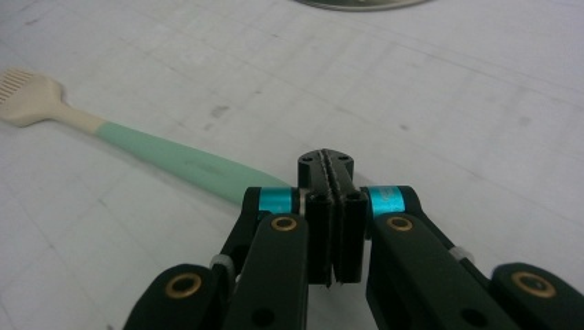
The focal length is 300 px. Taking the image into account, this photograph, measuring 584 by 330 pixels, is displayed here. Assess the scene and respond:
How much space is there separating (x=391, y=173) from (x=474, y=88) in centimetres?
5.5

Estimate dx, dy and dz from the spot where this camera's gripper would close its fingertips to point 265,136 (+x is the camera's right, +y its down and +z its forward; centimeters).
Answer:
(-2.0, -1.9, 1.8)

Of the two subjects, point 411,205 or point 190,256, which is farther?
point 190,256

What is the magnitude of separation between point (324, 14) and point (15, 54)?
0.670 ft

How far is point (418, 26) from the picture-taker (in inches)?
5.87

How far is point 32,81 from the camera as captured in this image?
0.177m

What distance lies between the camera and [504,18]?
142 millimetres

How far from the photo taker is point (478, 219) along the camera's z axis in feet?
0.326

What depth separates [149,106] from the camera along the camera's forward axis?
0.152 metres

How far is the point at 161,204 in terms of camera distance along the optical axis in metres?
0.122

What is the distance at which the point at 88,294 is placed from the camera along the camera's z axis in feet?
0.356

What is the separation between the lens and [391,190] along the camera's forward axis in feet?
0.264

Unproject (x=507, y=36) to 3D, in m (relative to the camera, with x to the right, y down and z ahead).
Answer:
(0.099, -0.059, 0.137)

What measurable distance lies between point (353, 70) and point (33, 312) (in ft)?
0.528

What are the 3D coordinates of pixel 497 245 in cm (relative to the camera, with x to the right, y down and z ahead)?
(6.6, 2.6, 9.5)

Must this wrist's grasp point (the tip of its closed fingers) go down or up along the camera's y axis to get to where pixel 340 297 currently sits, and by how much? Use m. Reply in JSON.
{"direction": "down", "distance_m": 0.035}

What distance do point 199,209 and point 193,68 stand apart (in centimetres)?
8.4

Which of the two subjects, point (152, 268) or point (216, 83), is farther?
point (216, 83)

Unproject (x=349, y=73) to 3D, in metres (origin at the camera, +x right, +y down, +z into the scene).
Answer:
(0.027, -0.043, 0.141)

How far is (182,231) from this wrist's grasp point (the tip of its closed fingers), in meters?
0.054

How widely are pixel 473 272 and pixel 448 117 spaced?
0.257ft

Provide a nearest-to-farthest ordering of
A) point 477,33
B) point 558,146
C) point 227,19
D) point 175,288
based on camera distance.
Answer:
point 175,288 → point 558,146 → point 477,33 → point 227,19

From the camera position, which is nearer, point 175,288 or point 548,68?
point 175,288

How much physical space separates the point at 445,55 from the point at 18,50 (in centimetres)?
26.3

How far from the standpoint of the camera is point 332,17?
0.164 meters

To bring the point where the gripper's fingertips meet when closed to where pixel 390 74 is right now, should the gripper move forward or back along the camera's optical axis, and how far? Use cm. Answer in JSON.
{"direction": "forward", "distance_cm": 2.4}

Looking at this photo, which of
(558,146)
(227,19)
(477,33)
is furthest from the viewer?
(227,19)
